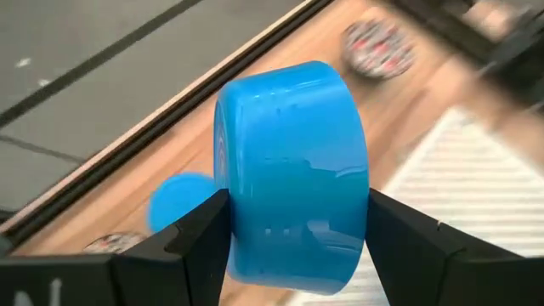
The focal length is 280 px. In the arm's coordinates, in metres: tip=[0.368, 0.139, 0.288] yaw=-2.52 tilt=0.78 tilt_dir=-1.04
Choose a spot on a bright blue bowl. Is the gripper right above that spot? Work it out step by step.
Bright blue bowl: at (293, 171)
Spot straight below the gripper: (299, 203)
Offset right in the image ≈ -0.006 m
Offset up in the image ≈ 0.005 m
Image right, in the arm's axes = (cos(yaw), sin(yaw)) = (cos(-2.52), sin(-2.52)) = (-0.813, -0.582)
Image up, in the arm's axes = (-sin(yaw), cos(yaw)) = (0.582, -0.813)
Move = offset right × image right + offset up × image up = -0.006 × (-0.813, -0.582) + 0.005 × (0.582, -0.813) = (0.008, -0.001) m
Goal = tip + move = (0.368, 0.139) + (0.008, -0.001) = (0.376, 0.138) m
Distance to move = √(0.008² + (-0.001)²) = 0.008 m
Lined up (within 0.02 m)? 0.008 < 0.02, so yes
